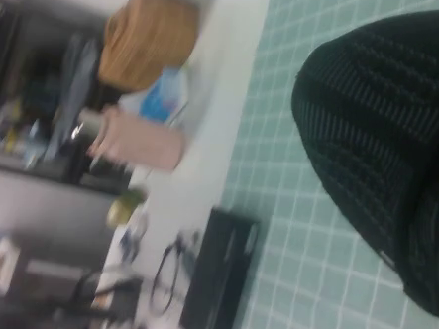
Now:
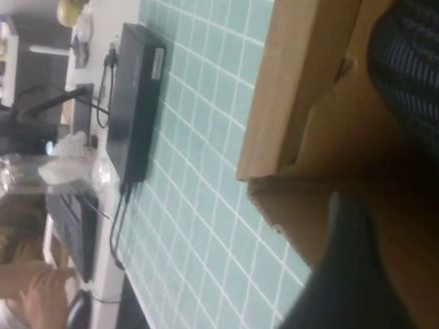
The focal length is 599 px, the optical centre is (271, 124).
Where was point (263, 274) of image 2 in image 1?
out of view
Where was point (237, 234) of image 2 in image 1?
out of view
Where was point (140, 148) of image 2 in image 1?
[226, 319]
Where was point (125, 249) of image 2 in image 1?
out of view
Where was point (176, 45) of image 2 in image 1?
[274, 220]
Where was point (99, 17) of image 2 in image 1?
[156, 214]
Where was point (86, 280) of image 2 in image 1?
out of view
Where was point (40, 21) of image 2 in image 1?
[38, 239]
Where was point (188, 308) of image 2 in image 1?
out of view
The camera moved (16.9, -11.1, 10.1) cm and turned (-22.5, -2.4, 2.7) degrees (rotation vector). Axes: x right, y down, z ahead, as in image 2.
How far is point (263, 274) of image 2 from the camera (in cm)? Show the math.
In image 1: out of view, so can't triangulate
Estimated depth ≈ 54.5 cm
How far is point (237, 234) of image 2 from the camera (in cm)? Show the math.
In image 1: out of view, so can't triangulate
Estimated depth ≈ 59.9 cm
